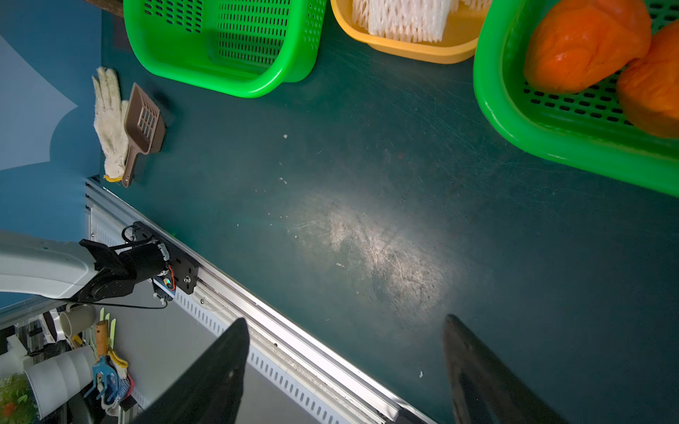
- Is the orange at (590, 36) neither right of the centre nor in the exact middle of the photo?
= no
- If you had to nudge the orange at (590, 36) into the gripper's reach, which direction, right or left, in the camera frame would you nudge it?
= left
